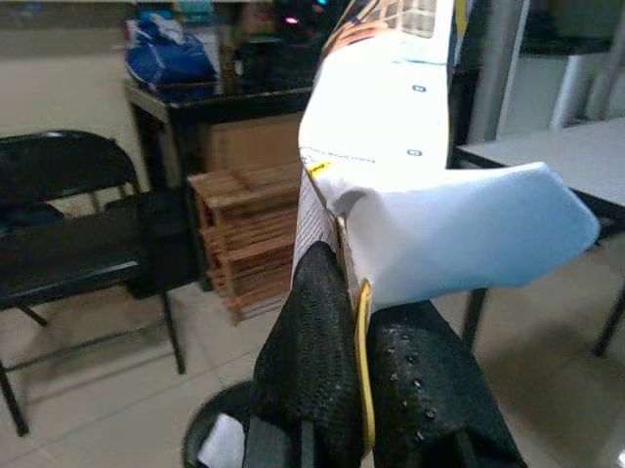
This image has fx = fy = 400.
In terms of distance to the camera, between the point at (76, 132) and the point at (350, 27) the larger belongs to the point at (76, 132).
Of the point at (56, 180) and the point at (318, 180), the more remote from the camera is the point at (56, 180).
From the camera, the point at (144, 22) is more distant than the point at (70, 289) by 50.4 centimetres.
The 3D distance between the point at (350, 27) and the point at (337, 200) comes to 7.5 centimetres.
The picture puts the point at (337, 200) at a depth of 7.6 centimetres.
